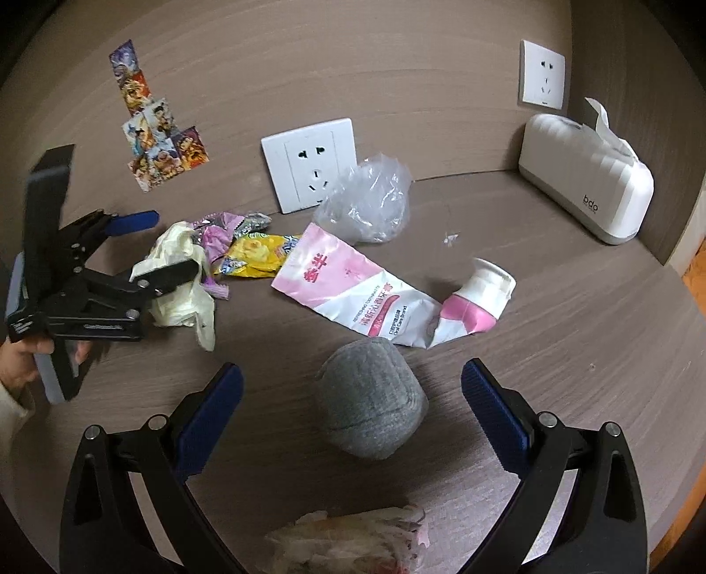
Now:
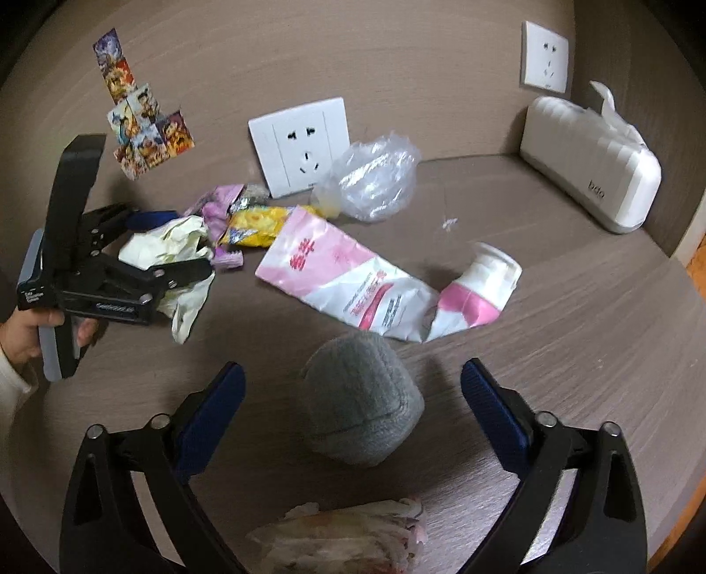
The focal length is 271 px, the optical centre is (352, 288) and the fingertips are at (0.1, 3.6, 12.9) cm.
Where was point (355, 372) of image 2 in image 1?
[368, 372]
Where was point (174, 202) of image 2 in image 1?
[187, 214]
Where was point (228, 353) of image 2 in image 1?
[246, 358]
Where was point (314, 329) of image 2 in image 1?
[327, 336]
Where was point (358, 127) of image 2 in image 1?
[365, 147]
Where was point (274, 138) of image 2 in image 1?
[285, 156]
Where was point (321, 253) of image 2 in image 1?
[333, 266]
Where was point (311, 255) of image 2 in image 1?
[323, 269]
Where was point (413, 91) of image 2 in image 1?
[417, 111]
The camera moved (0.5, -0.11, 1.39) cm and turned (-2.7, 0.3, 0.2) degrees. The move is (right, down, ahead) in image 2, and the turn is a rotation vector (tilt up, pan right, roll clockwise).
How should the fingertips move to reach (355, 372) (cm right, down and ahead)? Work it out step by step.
Same point in image 1: (368, 372)
Lens distortion: small
Corrected for the turn = (368, 372) rotated by (2.7, -0.3, -0.2) degrees = (367, 358)
Shift in y = 358 - 372 = -14 px
Pixels from centre = 358 - 288 = 70 px
Depth = (focal length * move down - pixels from centre * move ahead) / shift = (271 * (-0.11) - 70 * 1.39) / (-14) = (-29.81 - 97.3) / (-14) = -127.11 / (-14) = 9.1 cm
Right of the camera = (x - centre x) * depth / focal length = (355 - 352) * 9.1 / 271 = 0.1 cm
Down from the camera = (y - centre y) * depth / focal length = (372 - 288) * 9.1 / 271 = 2.8 cm
Offset = (right, down, depth) - fingertips = (0.1, 2.8, 9.1) - (0.1, 3.6, 12.9) = (0.0, -0.8, -3.8) cm
Is that point where the fingertips would close? maybe
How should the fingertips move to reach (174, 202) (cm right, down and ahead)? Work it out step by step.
Same point in image 1: (187, 214)
Lens distortion: too large to triangulate
Depth by eye: about 21.8 cm
Right of the camera: about -17.9 cm
Down from the camera: about -8.6 cm
Offset = (right, down, depth) - fingertips = (-17.9, -8.6, 21.8) - (0.1, 3.6, 12.9) = (-18.0, -12.2, 8.9) cm
Is that point where the fingertips would close? no
